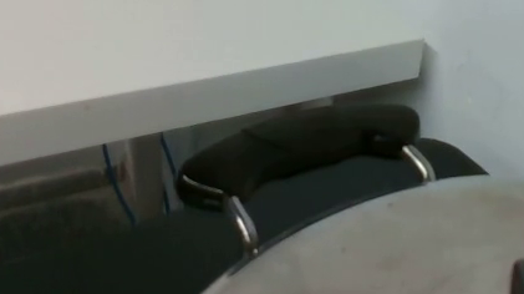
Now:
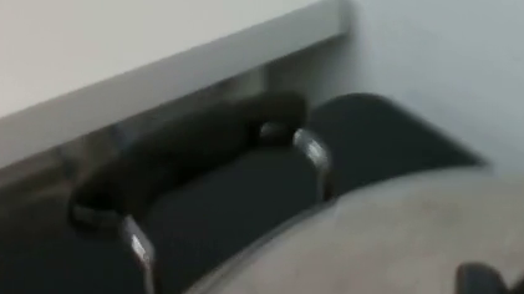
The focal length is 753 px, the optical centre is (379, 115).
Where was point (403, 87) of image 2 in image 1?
[471, 140]
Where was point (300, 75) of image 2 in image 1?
hidden
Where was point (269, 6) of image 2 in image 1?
[350, 38]
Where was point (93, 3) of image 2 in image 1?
[180, 8]
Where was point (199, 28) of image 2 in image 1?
[280, 47]
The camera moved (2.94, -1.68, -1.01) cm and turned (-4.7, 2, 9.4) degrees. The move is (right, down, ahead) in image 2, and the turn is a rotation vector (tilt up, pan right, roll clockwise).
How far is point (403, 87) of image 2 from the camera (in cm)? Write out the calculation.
Match in image 1: (471, 140)
Lens distortion: small
With the camera's turn undone = (471, 140) rotated by (4.7, -2, -9.4) degrees = (442, 65)
Shift in x = 442 − 403 = 39 px
Pixels from centre = 442 − 379 = 63 px
Depth = (focal length × move right − pixels from centre × move ahead) / shift = (753 × 2.94 − 63 × (-1.01)) / 39 = (2213.82 − (-63.63)) / 39 = 2277.45 / 39 = 58.4 cm
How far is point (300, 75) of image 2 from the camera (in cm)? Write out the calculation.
Match in image 1: hidden, so can't triangulate
Depth by eye ≈ 71.8 cm
